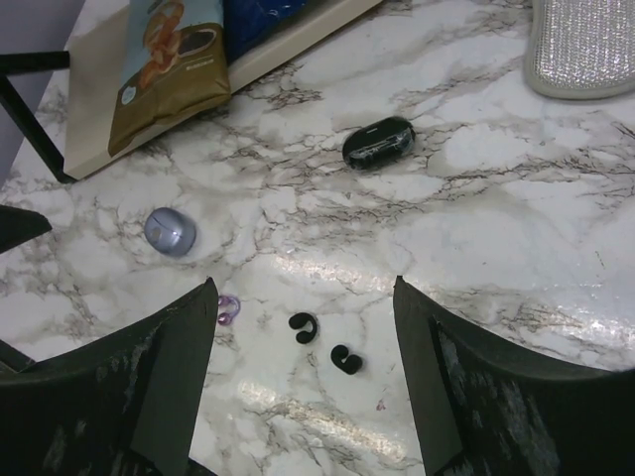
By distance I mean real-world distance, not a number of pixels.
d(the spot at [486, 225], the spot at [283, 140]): 22.4 cm
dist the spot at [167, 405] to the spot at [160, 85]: 42.9 cm
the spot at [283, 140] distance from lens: 41.6 cm
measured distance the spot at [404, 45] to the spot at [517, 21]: 10.1 cm
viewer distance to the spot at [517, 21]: 34.3 cm
